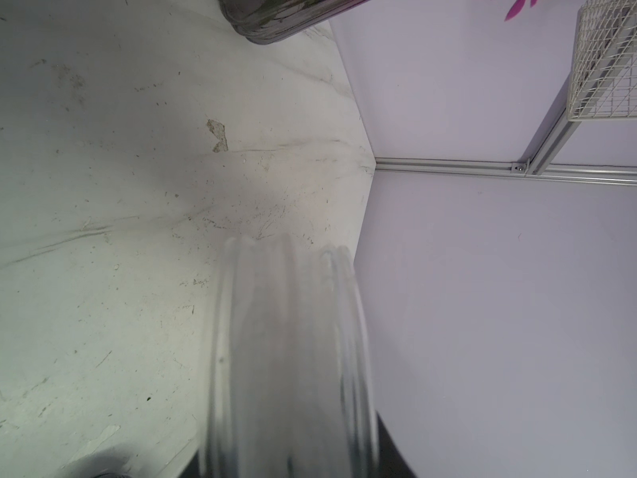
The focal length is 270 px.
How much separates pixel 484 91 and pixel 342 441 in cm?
64.8

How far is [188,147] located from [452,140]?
0.670 m

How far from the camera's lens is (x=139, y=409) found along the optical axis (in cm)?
23.1

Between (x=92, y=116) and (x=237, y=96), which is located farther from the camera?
(x=237, y=96)

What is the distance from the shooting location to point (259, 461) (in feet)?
0.201

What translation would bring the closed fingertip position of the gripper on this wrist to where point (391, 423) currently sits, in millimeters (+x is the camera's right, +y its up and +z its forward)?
(197, -404, 632)

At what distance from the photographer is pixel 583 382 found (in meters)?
0.615

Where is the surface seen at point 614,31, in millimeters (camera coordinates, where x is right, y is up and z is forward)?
(387, 256, 380)

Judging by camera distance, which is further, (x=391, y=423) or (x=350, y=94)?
(x=391, y=423)

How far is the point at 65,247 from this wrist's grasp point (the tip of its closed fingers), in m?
0.178

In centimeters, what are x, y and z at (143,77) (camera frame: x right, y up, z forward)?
(-13.1, 11.3, 19.1)

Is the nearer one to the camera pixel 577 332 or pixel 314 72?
pixel 314 72

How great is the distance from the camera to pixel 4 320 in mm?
143

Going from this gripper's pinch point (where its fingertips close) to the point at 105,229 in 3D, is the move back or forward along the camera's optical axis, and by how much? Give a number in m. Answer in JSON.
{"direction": "forward", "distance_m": 0.087}

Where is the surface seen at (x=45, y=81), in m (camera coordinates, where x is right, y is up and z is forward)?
(-0.158, 0.085, 0.143)

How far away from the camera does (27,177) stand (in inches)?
5.58

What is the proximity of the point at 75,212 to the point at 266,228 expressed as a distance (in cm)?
21.8

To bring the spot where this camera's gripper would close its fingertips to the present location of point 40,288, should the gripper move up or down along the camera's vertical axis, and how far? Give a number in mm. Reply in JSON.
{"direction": "up", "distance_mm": 20}

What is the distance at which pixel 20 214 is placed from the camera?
14.2 cm

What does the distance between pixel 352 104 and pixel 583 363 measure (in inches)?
28.19

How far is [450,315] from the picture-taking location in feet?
2.392

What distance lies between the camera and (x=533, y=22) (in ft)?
1.342

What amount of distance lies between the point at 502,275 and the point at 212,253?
71.5cm

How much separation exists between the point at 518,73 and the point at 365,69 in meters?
0.263

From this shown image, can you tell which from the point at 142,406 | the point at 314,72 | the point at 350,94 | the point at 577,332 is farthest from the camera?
the point at 577,332

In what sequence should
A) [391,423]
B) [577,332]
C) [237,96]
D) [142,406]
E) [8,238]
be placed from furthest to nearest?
[391,423]
[577,332]
[237,96]
[142,406]
[8,238]

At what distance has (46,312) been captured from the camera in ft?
0.525
